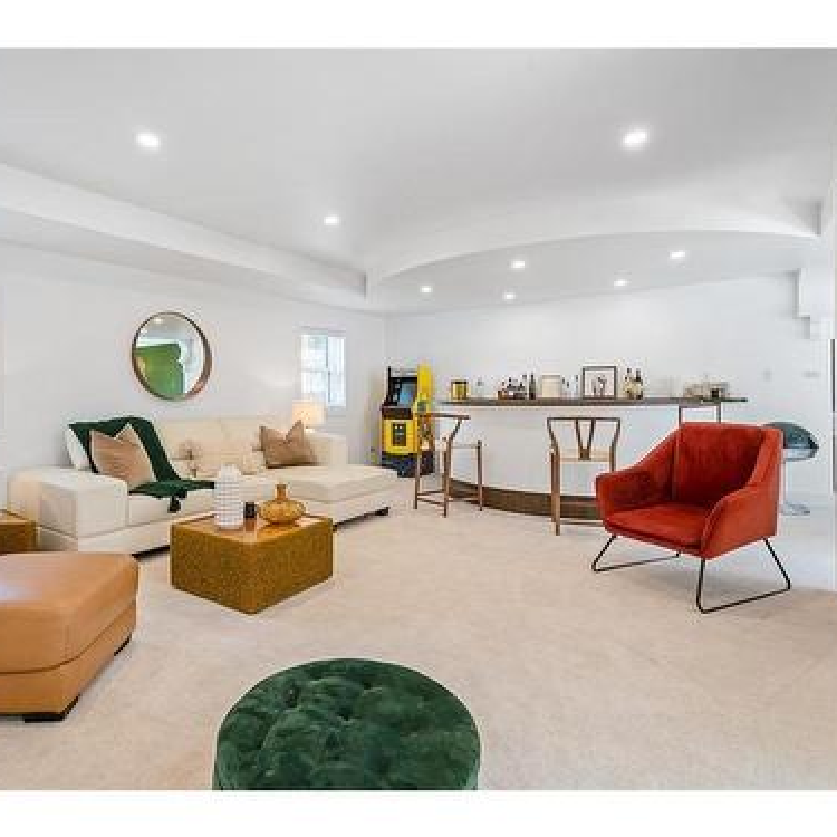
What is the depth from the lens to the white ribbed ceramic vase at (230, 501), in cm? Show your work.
Opposite edges: (230, 464), (227, 529)
Real size across the view ≈ 36.1 cm
Apparent size = sqrt((230 - 227)^2 + (529 - 464)^2) = 65 px
Focal length ≈ 510 px
Distance from the camera = focal length * real size / apparent size = 510 * 36.1 / 65 = 283.2 cm
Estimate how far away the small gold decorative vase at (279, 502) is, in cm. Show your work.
Opposite edges: (275, 485), (301, 518)
Real size across the view ≈ 23.9 cm
Apparent size = sqrt((301 - 275)^2 + (518 - 485)^2) = 42 px
Distance from the camera = focal length * real size / apparent size = 510 * 23.9 / 42 = 290.2 cm
